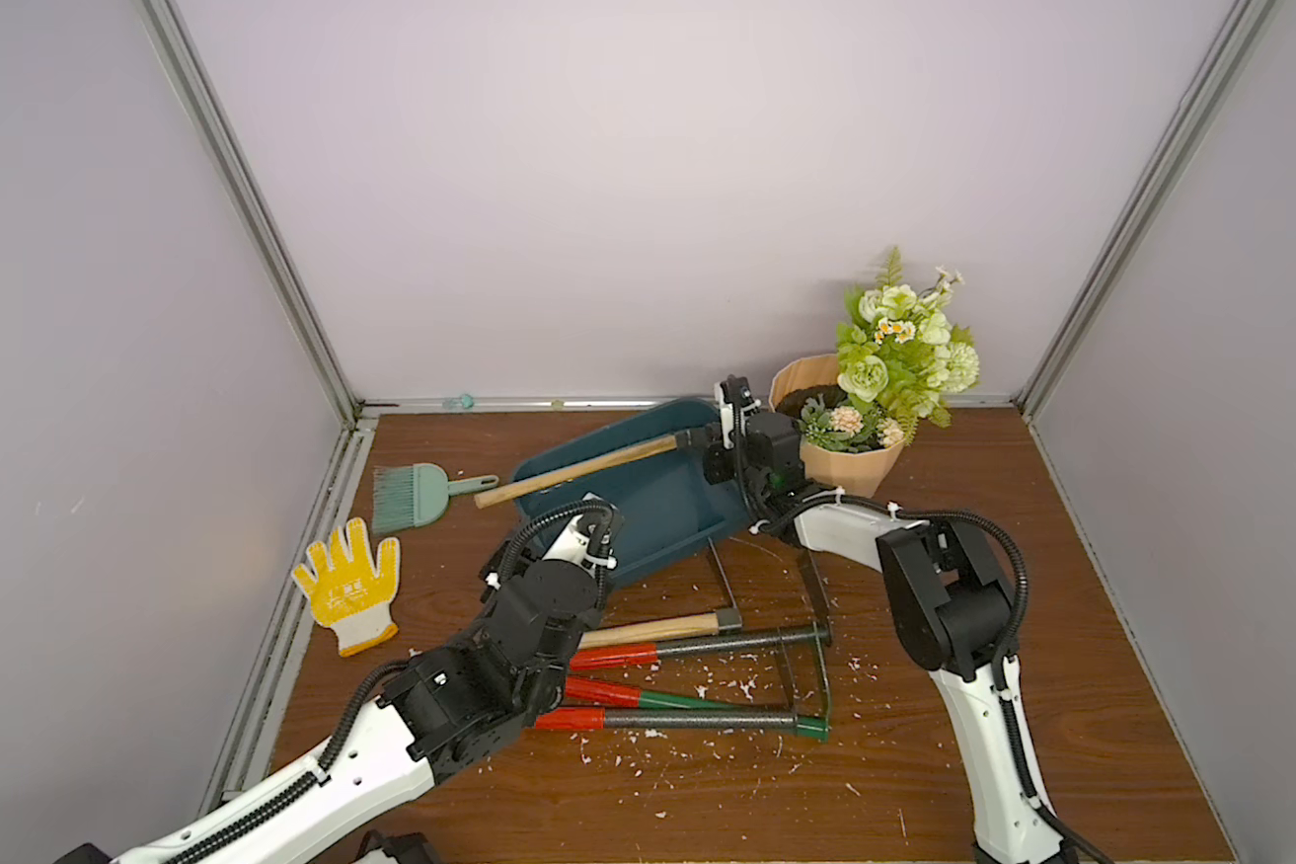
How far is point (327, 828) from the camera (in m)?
0.461
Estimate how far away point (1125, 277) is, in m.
1.027
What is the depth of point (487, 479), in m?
1.129
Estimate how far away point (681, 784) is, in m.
0.841
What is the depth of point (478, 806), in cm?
83.7
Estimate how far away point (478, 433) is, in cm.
121.4
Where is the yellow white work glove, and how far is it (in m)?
(352, 595), 1.004 m
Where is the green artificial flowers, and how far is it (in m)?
(902, 366), 0.897 m
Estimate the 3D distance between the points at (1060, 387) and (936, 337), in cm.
47.4
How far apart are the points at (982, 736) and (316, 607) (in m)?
0.842
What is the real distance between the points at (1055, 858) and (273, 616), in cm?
100.8
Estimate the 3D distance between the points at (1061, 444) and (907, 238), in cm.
48.5
